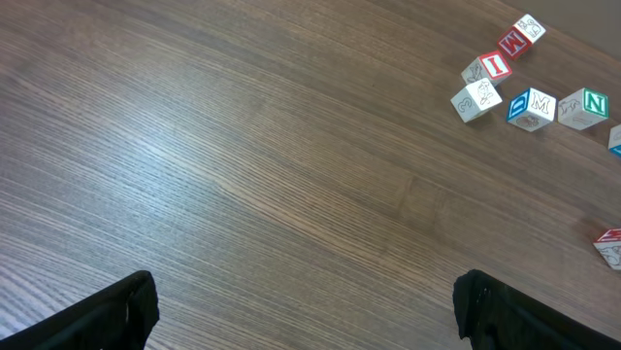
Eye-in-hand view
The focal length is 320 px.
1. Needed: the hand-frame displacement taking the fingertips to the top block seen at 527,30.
Move the gripper 242 mm to the right, 65 mm up and 316 mm forward.
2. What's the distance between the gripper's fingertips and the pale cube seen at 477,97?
Looks like 297 mm.
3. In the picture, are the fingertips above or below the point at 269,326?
The fingertips appear above the point at 269,326 in the picture.
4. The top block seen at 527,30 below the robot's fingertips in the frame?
No.
